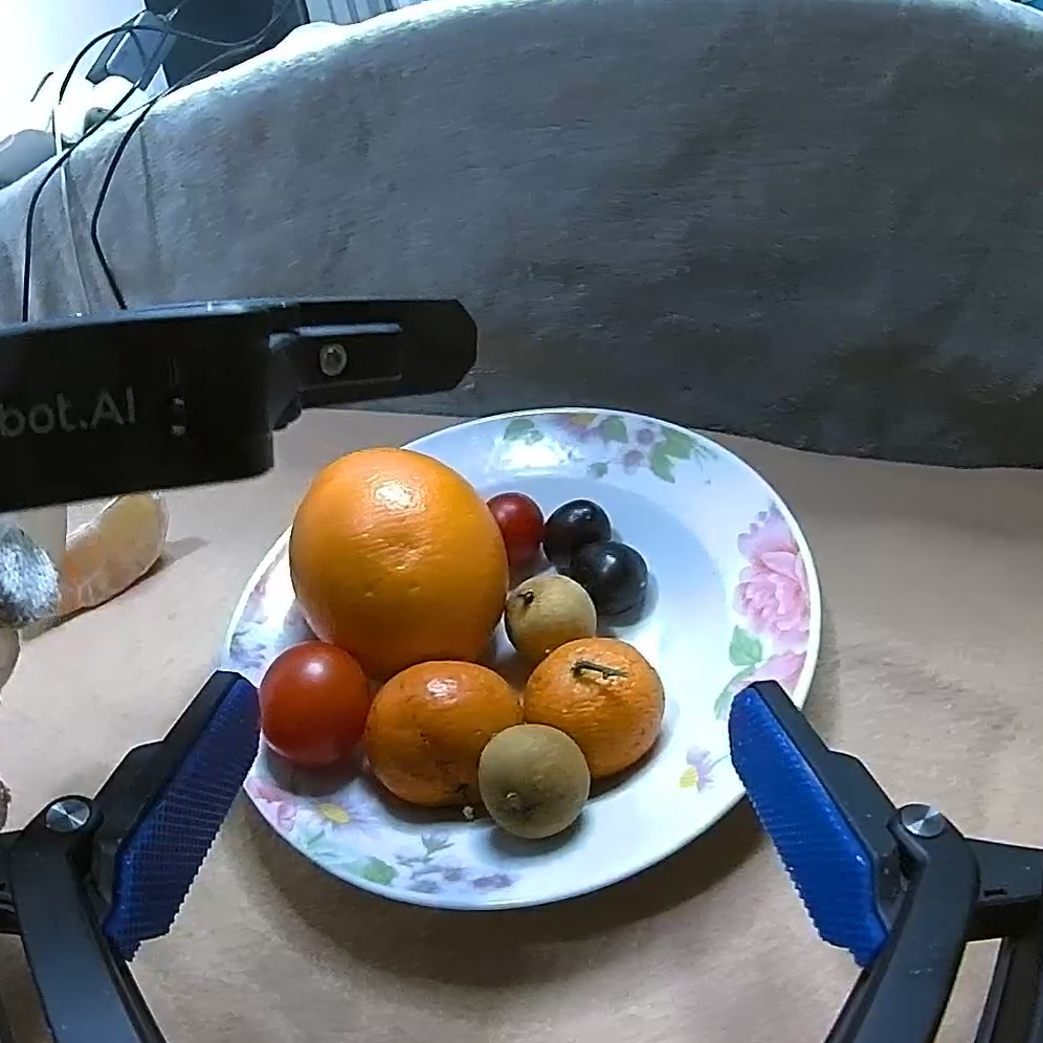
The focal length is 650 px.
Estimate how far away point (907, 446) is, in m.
0.225
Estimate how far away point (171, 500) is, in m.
0.307
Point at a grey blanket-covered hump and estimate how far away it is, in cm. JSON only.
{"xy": [814, 208], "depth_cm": 18.1}
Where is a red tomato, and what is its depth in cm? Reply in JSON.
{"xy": [314, 690], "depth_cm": 15.3}
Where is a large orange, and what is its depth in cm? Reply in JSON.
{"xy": [395, 549], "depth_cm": 16.5}
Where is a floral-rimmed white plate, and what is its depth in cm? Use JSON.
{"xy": [733, 615], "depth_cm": 17.1}
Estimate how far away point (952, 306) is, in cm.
17.8
